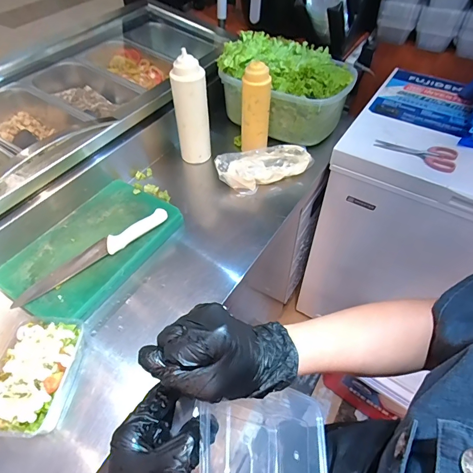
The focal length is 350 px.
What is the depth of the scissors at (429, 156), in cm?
83.3
